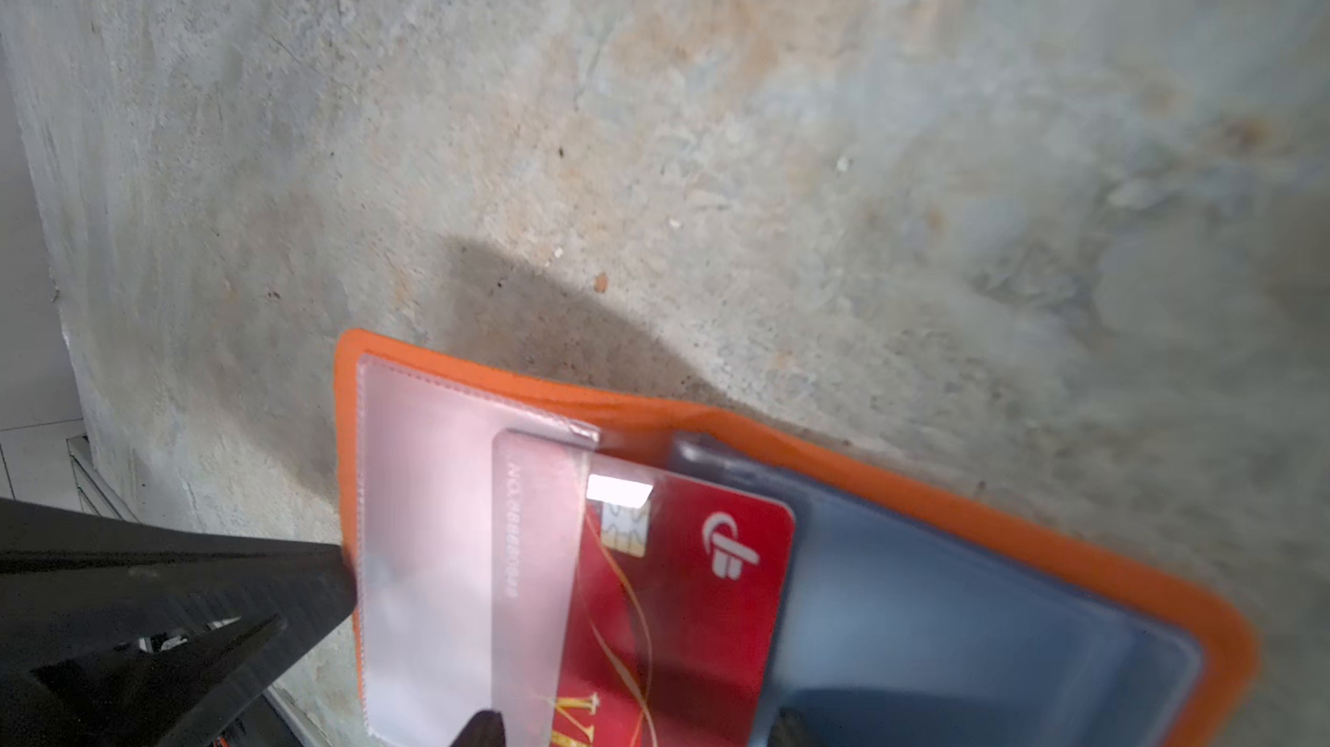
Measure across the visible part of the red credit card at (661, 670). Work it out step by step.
Physical size ≈ 3.7 cm
Edges: (562, 649), (760, 692)
Size in pixels = √((760 - 562)² + (692 - 649)²) = 203 px
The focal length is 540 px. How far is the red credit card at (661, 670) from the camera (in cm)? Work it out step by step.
Depth = focal length × physical size / size in pixels = 540 × 3.7 / 203 = 9.8 cm
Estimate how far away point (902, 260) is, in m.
0.07
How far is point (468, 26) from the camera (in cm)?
11.4
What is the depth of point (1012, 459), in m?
0.07
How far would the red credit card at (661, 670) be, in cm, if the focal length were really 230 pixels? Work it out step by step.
Depth = focal length × physical size / size in pixels = 230 × 3.7 / 203 = 4.2 cm
